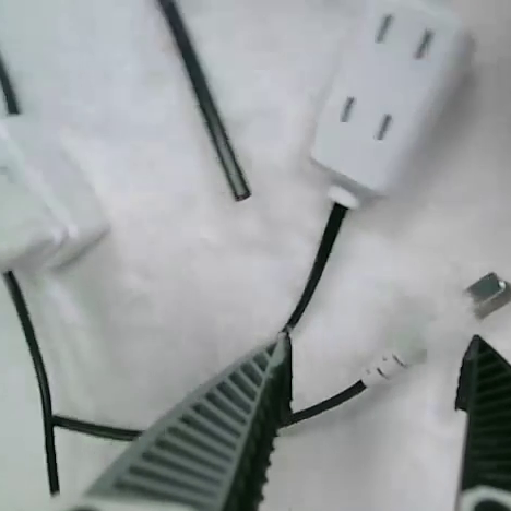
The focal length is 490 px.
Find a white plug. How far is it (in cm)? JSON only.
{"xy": [405, 62], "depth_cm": 13.2}
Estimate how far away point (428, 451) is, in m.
0.170
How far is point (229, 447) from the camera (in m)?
0.089
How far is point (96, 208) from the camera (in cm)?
18.5
